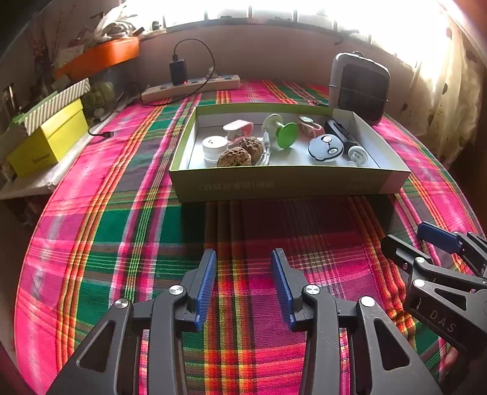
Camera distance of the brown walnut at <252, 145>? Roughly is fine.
17cm
